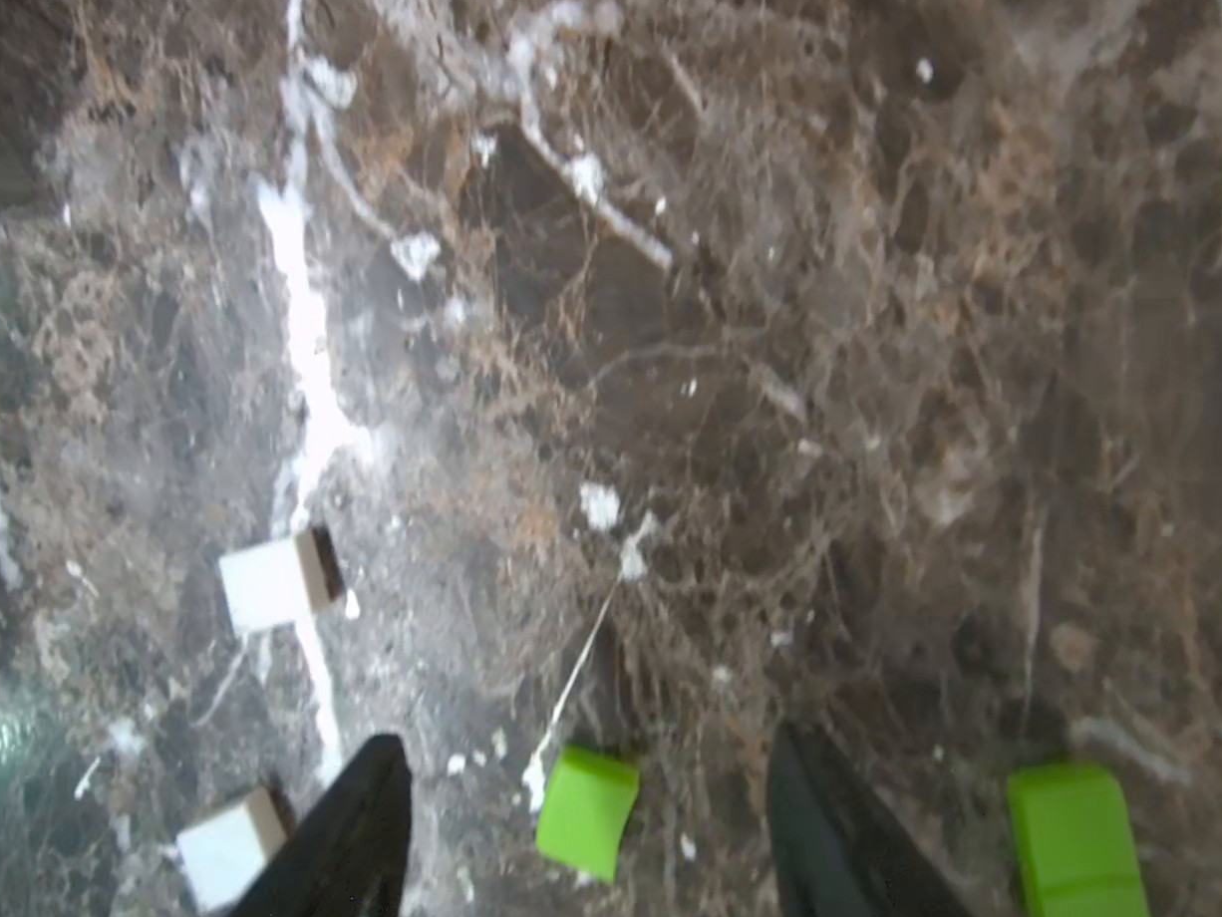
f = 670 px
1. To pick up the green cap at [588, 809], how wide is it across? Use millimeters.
17
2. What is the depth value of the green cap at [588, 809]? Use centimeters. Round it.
13
